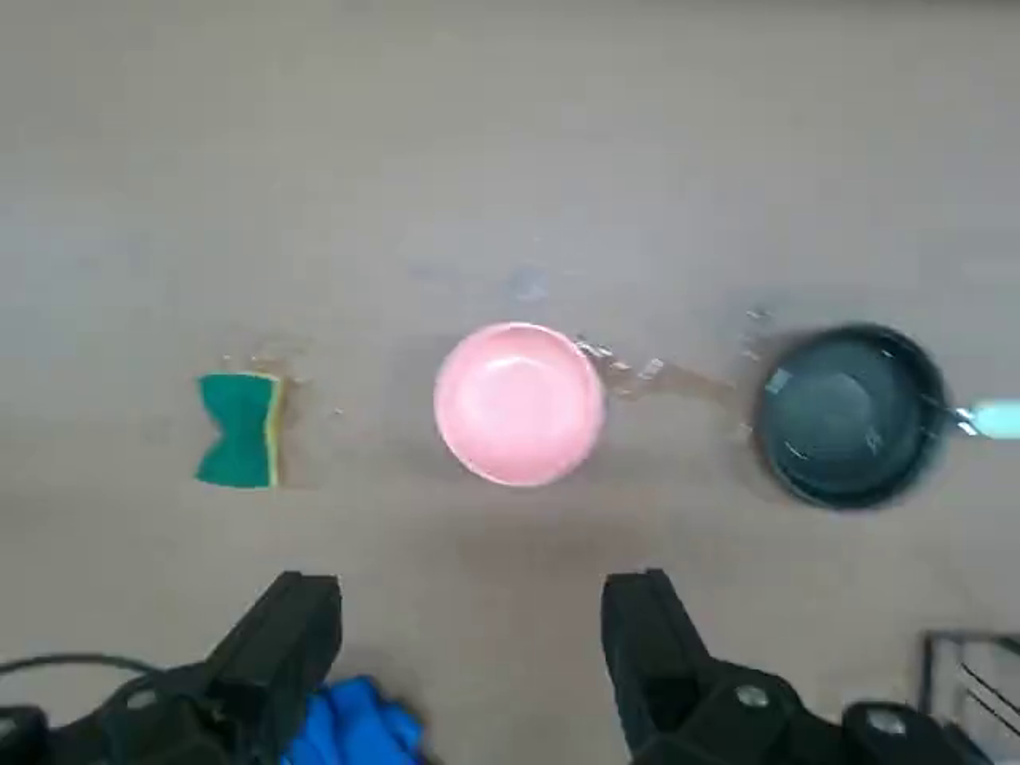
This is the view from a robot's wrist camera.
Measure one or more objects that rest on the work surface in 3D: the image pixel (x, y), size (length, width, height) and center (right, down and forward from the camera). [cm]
1. pink bowl: [518, 404], [14.2, 13.5, 4.0], [0.8, 1.8, 54.3] cm

